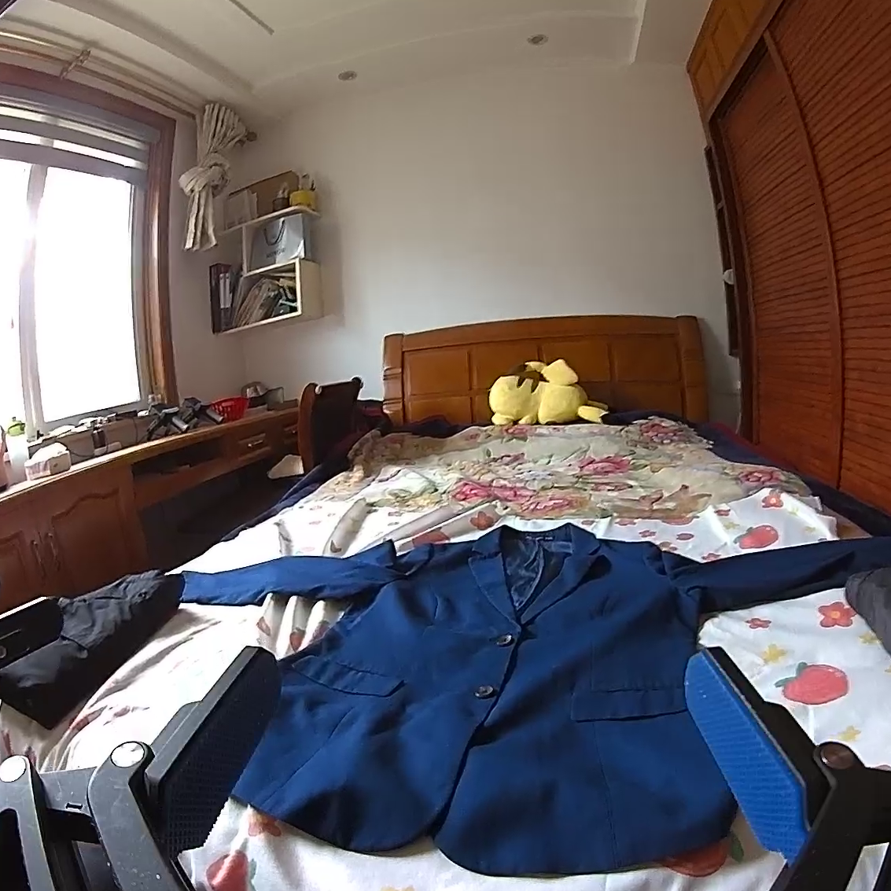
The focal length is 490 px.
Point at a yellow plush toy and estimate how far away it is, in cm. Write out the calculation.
Pixel: (539, 392)
Edges: (489, 393), (584, 390)
Size in pixels = √((584 - 489)² + (393 - 390)²) = 95 px
Real size ≈ 37.7 cm
Distance = focal length · real size / size in pixels = 490 · 37.7 / 95 = 194.5 cm
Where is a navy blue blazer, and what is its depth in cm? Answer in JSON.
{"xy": [495, 697], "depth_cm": 46.4}
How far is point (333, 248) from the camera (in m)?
2.037
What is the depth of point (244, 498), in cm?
166.5
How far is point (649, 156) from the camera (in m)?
1.686
